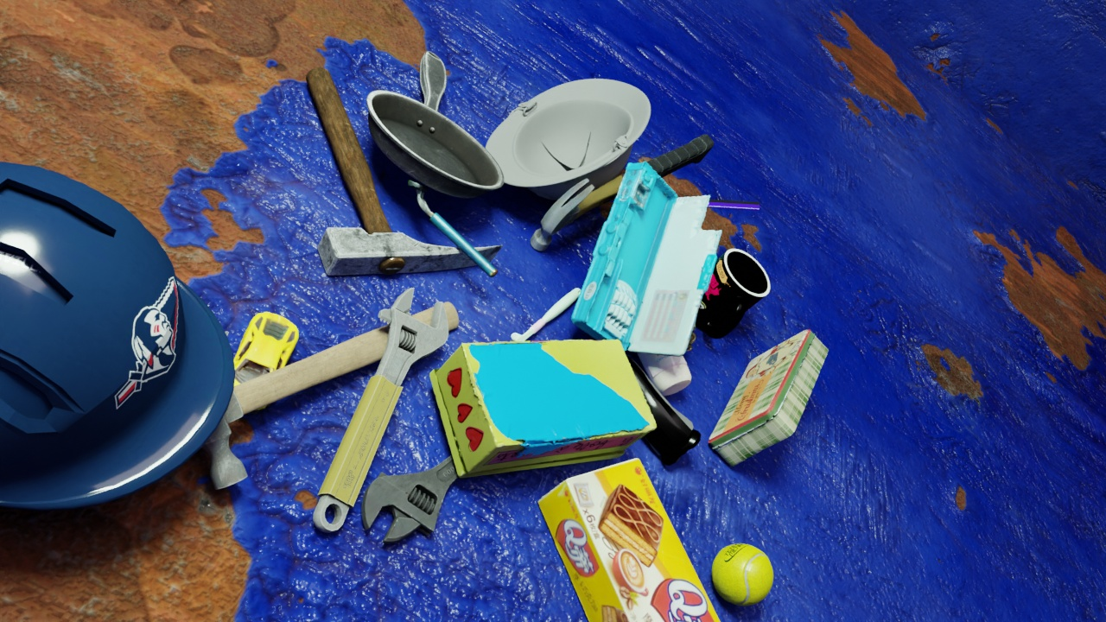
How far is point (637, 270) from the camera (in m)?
0.93
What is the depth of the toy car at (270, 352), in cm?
73.3
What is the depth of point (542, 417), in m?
0.80
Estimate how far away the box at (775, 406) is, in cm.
103.7
